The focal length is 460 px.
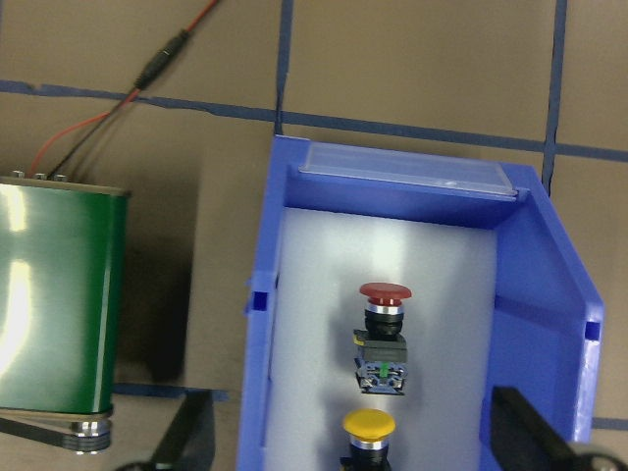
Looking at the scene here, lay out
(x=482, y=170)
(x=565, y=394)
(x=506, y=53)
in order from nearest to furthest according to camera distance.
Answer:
1. (x=565, y=394)
2. (x=482, y=170)
3. (x=506, y=53)

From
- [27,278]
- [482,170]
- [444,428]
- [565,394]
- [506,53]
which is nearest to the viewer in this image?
[565,394]

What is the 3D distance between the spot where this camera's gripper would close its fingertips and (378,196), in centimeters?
20.1

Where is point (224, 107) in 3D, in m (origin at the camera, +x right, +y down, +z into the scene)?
(-0.077, -0.107, 0.382)

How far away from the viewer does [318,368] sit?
36.0cm

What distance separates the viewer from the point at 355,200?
34.7 cm

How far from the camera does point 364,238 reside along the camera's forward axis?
1.188ft

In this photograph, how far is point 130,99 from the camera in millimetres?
376

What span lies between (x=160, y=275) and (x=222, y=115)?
143 millimetres

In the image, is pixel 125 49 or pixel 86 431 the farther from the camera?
pixel 125 49

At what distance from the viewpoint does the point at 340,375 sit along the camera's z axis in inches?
14.22

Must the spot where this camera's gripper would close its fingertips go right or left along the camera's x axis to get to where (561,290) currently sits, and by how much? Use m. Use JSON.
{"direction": "right", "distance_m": 0.144}

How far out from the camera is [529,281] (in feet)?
1.062

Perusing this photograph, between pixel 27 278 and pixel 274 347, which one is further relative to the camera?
pixel 274 347

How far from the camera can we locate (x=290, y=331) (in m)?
0.358

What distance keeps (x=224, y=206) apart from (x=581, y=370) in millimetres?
280

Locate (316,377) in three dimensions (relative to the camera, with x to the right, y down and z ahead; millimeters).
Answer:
(0, 112, 360)

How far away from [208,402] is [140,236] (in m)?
0.268

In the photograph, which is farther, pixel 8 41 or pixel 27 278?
pixel 8 41

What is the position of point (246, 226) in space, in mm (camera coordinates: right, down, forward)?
(-58, -8, 385)

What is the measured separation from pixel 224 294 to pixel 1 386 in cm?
16.5

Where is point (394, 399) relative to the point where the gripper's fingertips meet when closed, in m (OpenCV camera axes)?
(0.051, 0.073, 0.204)

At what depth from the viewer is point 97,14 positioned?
1.226ft

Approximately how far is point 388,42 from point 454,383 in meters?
0.288

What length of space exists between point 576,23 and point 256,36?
0.280 m

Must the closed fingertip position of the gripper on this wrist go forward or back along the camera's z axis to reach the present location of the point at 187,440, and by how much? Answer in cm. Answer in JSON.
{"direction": "back", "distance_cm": 4.2}

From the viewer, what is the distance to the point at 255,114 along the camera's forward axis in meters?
0.383
